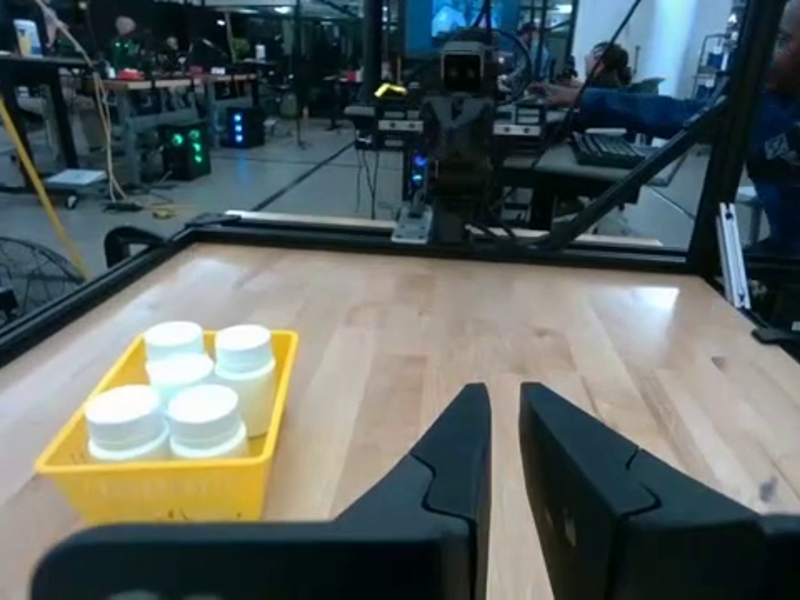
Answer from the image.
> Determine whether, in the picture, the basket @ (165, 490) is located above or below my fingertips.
The basket @ (165, 490) appears below the fingertips in the picture.
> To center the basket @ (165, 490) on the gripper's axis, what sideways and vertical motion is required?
Shift 16.1 cm left and 13.4 cm down.
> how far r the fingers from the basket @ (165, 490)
Roughly 25.0 cm.
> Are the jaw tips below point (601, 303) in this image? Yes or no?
Yes.
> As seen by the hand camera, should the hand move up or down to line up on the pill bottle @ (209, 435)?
It's down.
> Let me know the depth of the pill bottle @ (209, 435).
Approximately 28.8 cm.
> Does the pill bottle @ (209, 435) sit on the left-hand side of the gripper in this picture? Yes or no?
Yes.
